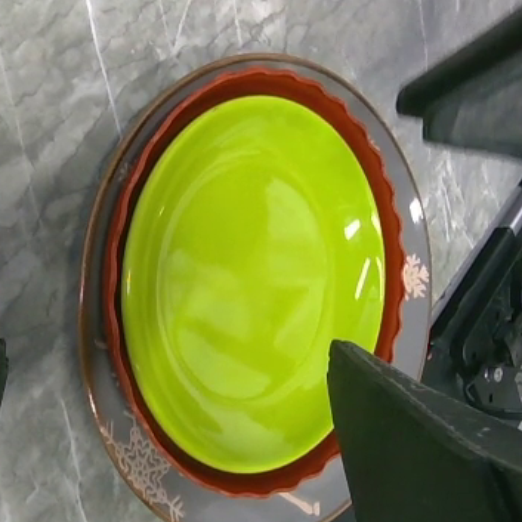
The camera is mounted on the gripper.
Q: Is the gold-patterned plate at (x=215, y=518) to the right of the parallel jaws?
[A] No
[B] Yes
A: [B]
Q: Advancing 4 centimeters: do the gripper fingertips stop short of the lime green plate at (x=255, y=262)?
[A] Yes
[B] No
A: [A]
Q: gripper close to the lime green plate at (x=255, y=262): should it move right or left to line up?
[A] right
[B] left
A: [A]
Q: If someone slid the gold-patterned plate at (x=215, y=518) over to the lime green plate at (x=255, y=262), would it travel up or down in the frame?
[A] up
[B] down
A: [A]
